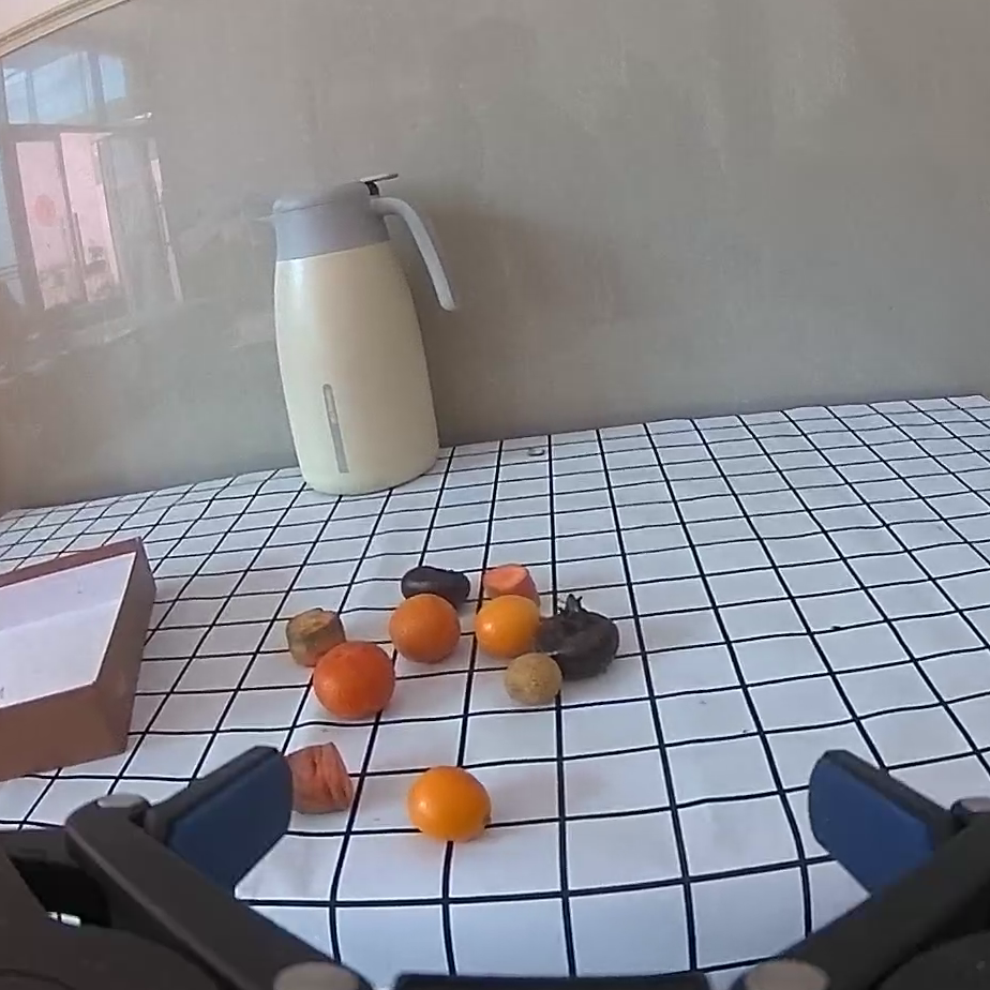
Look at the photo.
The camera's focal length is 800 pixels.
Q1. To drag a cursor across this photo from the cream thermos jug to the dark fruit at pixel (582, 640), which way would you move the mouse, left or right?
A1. right

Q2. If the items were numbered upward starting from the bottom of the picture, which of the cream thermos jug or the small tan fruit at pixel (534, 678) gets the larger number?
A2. the cream thermos jug

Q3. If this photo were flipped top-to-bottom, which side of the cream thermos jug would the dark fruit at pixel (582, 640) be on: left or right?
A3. right

